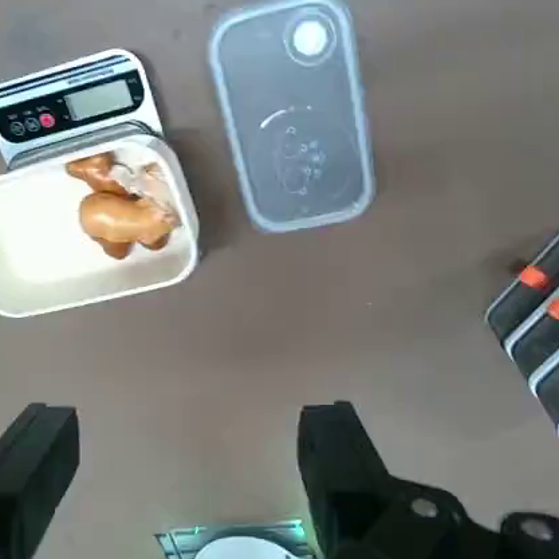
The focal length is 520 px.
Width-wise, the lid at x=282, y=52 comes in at 4.6 inches.
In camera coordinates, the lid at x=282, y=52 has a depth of 16.4 inches.
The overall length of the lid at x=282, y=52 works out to 7.5 inches.
